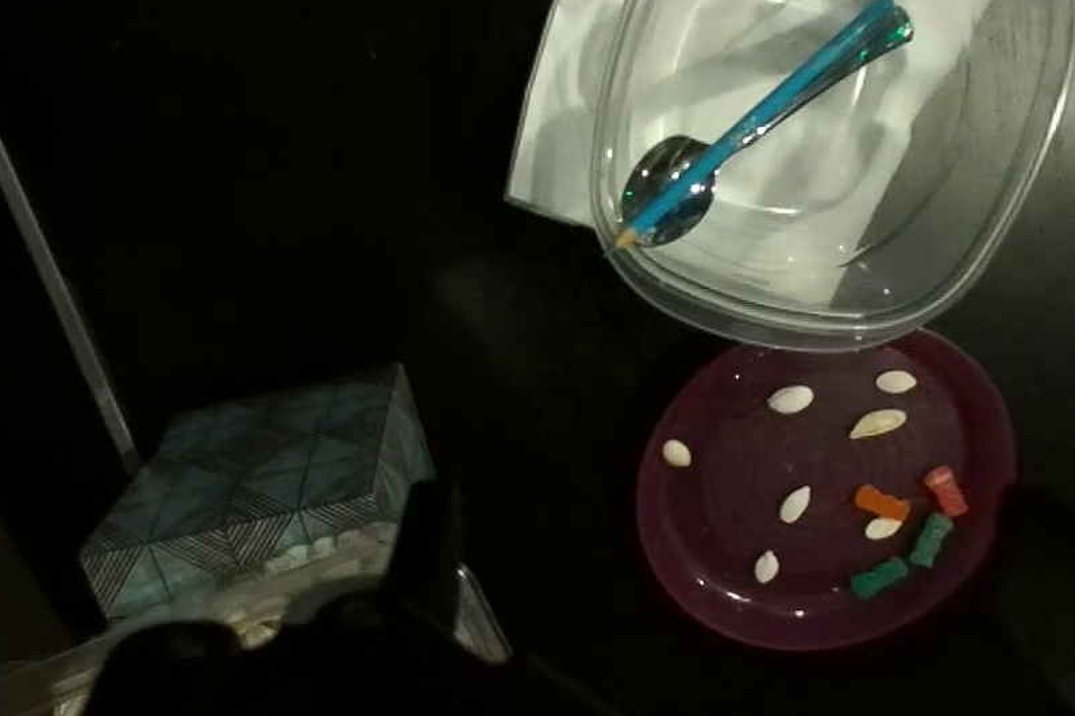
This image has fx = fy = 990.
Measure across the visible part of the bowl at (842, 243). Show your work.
Real span ~ 16.2 cm
Opposite edges: (594, 136), (1051, 136)
Apparent span = 1051 - 594 = 457 px
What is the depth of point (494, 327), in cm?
46.8
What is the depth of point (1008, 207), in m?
0.361
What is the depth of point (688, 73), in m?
0.420
